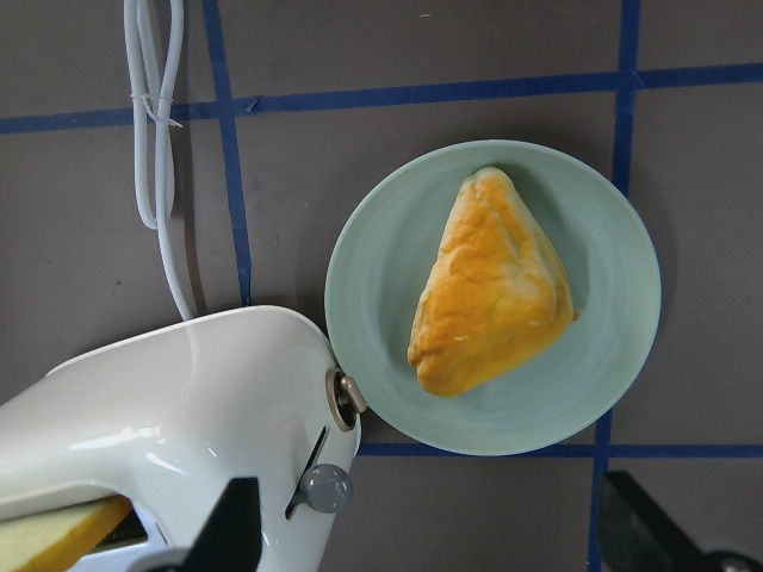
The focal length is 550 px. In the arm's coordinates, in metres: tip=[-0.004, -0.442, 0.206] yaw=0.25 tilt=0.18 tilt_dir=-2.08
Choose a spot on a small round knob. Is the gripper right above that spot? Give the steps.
Small round knob: at (324, 483)
Spot straight below the gripper: (440, 325)
Error right in the image ≈ -0.050 m
Error up in the image ≈ -0.049 m
Image right, in the arm's axes = (cos(yaw), sin(yaw)) = (cos(0.25), sin(0.25)) = (0.969, 0.247)
Image up, in the arm's axes = (-sin(yaw), cos(yaw)) = (-0.247, 0.969)
Move = error right · image right + error up · image up = -0.050 · (0.969, 0.247) + (-0.049) · (-0.247, 0.969) = (-0.036, -0.060) m
Target = tip + move = (-0.004, -0.442) + (-0.036, -0.060) = (-0.040, -0.502) m
Distance to move = √((-0.036)² + (-0.060)²) = 0.070 m
Lined up (within 0.02 m)? 0.070 ≥ 0.02, so no
